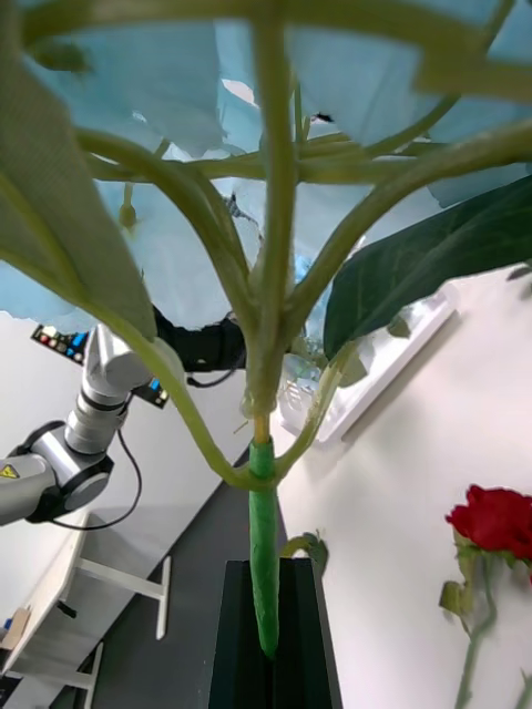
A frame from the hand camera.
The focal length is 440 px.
What is the depth value of the point at (x=48, y=392)?
Answer:
2.48 metres
I want to know how far the point at (x=43, y=595) is from the camera.
Answer:
2.73 metres
Hey, which is nearer the camera, the point at (x=170, y=525) or the point at (x=198, y=667)?
Answer:
the point at (x=198, y=667)
Compute the depth of the point at (x=151, y=620) in camera coordinates.
Answer:
2.92 metres
Q: distance between the point at (x=65, y=620) and the point at (x=170, y=525)?
Answer:
1.15 metres
What depth would a depth sensor at the camera report for the point at (x=141, y=535)?
Answer:
3.08 metres
How far is the point at (x=65, y=620) from where the picture was taken?
Answer:
3.25 metres
